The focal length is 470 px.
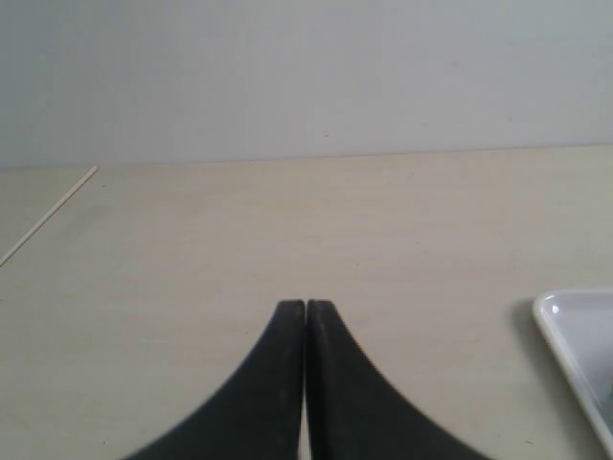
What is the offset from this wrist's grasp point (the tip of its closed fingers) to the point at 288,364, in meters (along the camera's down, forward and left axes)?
(-0.004, -0.035, 0.005)

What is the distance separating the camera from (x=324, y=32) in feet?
1.95

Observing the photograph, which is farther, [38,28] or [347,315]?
[38,28]

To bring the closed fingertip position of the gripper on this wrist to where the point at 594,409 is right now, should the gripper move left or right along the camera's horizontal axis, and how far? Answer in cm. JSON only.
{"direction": "right", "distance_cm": 18.1}

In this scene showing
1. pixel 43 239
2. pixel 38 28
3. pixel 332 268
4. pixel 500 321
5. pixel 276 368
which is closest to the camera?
pixel 276 368

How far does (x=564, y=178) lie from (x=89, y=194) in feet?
2.01

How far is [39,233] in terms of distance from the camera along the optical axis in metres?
0.57

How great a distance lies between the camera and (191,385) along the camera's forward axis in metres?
0.35

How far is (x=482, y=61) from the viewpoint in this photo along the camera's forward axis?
1.974 feet

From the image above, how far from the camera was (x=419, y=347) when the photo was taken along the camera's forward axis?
1.198 ft

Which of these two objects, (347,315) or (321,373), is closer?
(321,373)

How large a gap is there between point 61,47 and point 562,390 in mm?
671

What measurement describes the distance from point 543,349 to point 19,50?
69.7cm

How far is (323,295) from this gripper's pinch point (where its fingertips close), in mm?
311

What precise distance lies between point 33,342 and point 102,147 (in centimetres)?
37.2

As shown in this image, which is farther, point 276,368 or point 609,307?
point 609,307

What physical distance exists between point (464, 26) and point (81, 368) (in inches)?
21.56

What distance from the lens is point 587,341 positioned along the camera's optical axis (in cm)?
35.6

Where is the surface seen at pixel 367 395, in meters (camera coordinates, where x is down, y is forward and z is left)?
(0.030, 0.075, -0.010)

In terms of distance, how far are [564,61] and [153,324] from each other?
0.57 metres

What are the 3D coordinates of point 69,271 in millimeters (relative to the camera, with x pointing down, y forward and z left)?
(65, 492, 243)

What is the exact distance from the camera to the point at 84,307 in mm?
441

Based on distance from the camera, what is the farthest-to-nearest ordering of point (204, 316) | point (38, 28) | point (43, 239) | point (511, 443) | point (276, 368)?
point (38, 28)
point (43, 239)
point (204, 316)
point (511, 443)
point (276, 368)

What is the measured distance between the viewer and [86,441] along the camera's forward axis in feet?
1.05

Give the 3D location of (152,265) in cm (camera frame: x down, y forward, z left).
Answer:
(5.9, 48.8, 15.7)

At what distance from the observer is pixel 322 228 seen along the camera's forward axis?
0.52 meters

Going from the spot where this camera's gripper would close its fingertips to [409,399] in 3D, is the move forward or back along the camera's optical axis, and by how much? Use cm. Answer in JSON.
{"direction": "forward", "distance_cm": 20.7}
